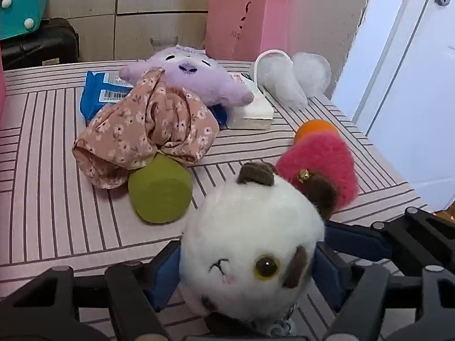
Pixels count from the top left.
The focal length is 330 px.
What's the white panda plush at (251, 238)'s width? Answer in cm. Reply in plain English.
The span of the white panda plush at (251, 238) from edge to edge is 6.1 centimeters.
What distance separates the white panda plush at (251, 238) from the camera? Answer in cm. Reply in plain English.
The camera is separated from the white panda plush at (251, 238) by 13.1 centimeters.
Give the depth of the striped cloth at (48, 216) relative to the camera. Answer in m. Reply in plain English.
In camera coordinates, the striped cloth at (48, 216) has a depth of 0.180 meters.
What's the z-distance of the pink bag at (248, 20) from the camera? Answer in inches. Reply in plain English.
From where the picture was taken, the pink bag at (248, 20) is about 28.4 inches away.
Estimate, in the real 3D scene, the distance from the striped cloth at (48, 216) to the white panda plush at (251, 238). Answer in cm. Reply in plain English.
A string stretched from the striped cloth at (48, 216) to the white panda plush at (251, 238) would measure 13.7 centimeters.
